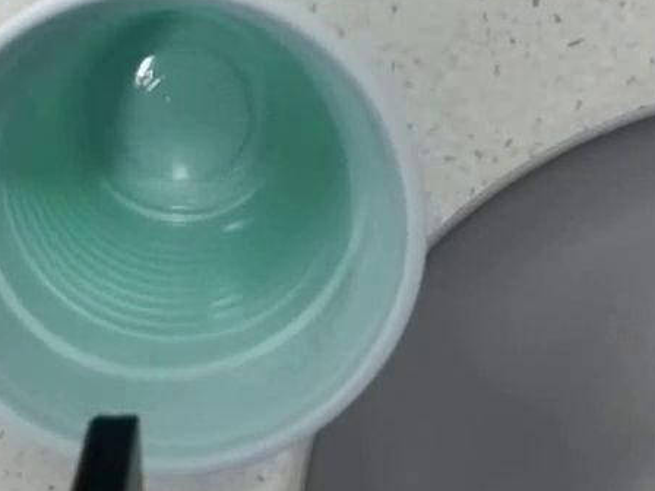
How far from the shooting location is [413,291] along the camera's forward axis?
19.5 cm

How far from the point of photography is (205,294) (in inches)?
10.24

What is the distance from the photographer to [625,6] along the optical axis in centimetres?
30.4

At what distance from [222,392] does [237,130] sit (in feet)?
0.336

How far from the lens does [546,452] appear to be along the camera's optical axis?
34.0 centimetres

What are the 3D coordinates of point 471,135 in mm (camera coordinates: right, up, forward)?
(40, 31, 310)

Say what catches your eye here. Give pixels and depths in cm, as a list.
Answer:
- green cup (170,227): 29.8 cm

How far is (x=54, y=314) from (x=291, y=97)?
0.312ft

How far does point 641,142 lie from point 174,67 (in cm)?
13.0

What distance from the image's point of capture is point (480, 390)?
1.084 ft

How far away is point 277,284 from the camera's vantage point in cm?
24.9

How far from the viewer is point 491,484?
0.342 meters

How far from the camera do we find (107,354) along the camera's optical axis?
0.229 metres

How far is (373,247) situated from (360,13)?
106 millimetres

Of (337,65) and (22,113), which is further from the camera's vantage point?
(22,113)

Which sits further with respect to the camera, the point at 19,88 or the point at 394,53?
the point at 394,53

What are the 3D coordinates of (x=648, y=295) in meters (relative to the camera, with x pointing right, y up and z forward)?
(0.094, -0.016, 0.327)

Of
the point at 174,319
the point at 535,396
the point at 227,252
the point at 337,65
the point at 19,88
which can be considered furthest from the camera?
the point at 535,396
